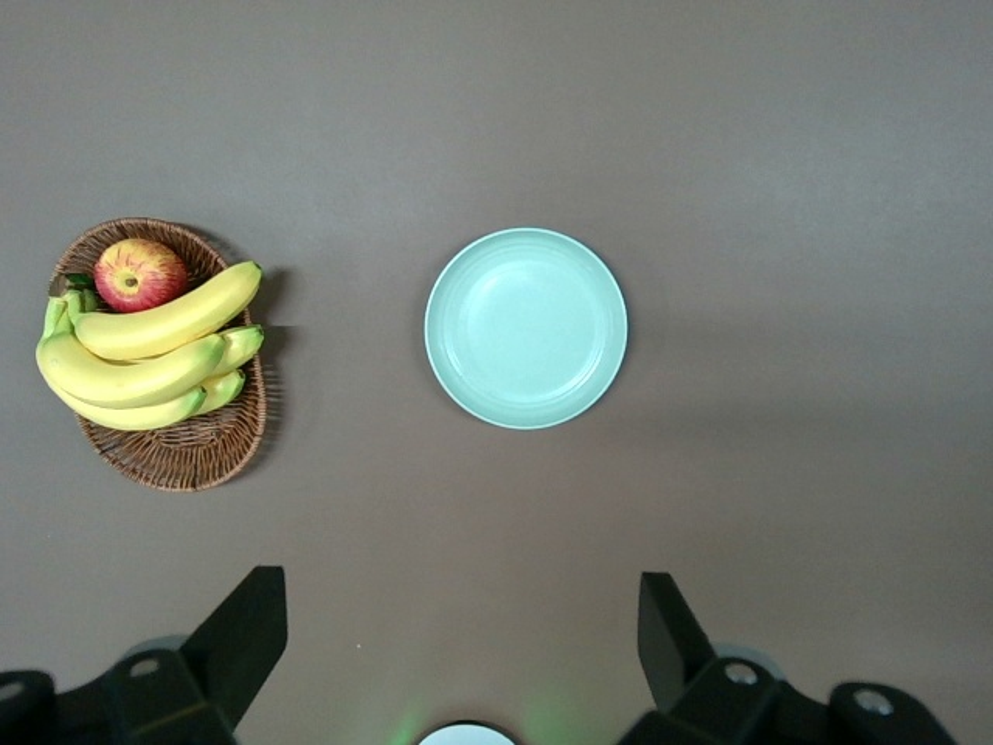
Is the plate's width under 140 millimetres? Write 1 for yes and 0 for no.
0
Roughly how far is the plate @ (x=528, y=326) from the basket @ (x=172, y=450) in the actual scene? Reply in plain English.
The distance is about 403 millimetres.
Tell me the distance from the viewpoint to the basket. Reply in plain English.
About 642 millimetres.
